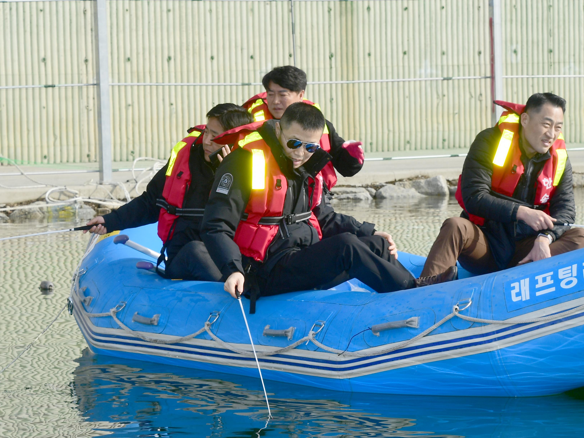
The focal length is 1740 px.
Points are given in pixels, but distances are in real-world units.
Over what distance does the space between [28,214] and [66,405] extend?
859 centimetres

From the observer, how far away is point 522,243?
7.45 metres

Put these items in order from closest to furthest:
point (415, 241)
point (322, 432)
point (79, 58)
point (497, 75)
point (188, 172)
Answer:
point (322, 432) < point (188, 172) < point (415, 241) < point (497, 75) < point (79, 58)

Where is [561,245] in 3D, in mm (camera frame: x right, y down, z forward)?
(1127, 109, 7251)

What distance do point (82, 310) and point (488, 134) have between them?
203cm

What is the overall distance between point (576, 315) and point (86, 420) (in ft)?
5.79

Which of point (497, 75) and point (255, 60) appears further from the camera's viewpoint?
point (255, 60)

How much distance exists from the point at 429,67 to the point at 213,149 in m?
13.4

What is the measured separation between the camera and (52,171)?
1717 cm

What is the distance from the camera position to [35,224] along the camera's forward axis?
14389 millimetres

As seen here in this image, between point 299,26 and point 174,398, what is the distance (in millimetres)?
13899

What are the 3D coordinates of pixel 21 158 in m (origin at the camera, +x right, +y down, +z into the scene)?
(-2.93, -0.65, 18.76)

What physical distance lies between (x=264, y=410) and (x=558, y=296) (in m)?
1.20

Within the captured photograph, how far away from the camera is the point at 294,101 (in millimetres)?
8422

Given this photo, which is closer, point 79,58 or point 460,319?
point 460,319

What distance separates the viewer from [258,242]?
6766mm

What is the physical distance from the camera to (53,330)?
859 cm

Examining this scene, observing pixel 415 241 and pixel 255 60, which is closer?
pixel 415 241

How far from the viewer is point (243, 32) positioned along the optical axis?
65.3 ft

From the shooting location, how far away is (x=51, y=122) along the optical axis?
18.9 m

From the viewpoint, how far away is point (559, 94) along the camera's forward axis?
68.3 feet

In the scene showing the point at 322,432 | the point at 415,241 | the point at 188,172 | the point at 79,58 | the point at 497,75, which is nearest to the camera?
the point at 322,432

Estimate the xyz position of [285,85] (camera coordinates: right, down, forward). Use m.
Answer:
(-0.03, -0.64, 8.27)
